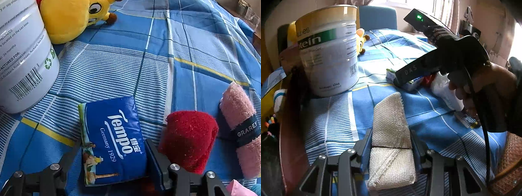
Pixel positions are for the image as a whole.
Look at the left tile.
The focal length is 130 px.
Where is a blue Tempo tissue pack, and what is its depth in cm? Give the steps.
Location: (111, 128)
Endpoints: (82, 144), (142, 137)
Apparent size = √((142 − 82)² + (144 − 137)²) = 60 px
Real size ≈ 4.7 cm
Depth = focal length × real size / apparent size = 130 × 4.7 / 60 = 10.2 cm
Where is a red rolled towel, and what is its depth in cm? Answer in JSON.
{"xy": [189, 139], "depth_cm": 7.9}
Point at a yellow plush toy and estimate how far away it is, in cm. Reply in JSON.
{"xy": [70, 12], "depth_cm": 13.5}
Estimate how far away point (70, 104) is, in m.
0.140
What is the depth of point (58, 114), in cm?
13.5
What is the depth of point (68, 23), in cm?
14.7
